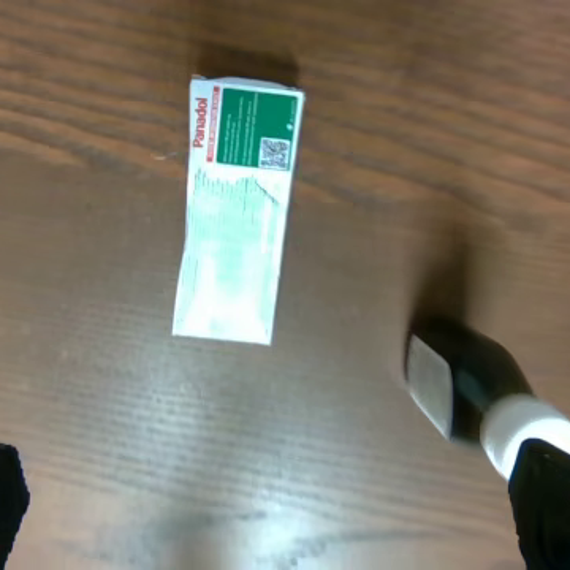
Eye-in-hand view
How far is the green-and-white box at [243, 110] from where the picture was taken?
1: 46.9 cm
2: 22.8 cm
-> 2: 22.8 cm
What would it take, sideways and vertically, for the arm to point at the green-and-white box at [243, 110]?
1: 0.6 cm to the left, then 4.2 cm up
2: 0.6 cm to the left, then 4.2 cm down
-> 1: 0.6 cm to the left, then 4.2 cm up
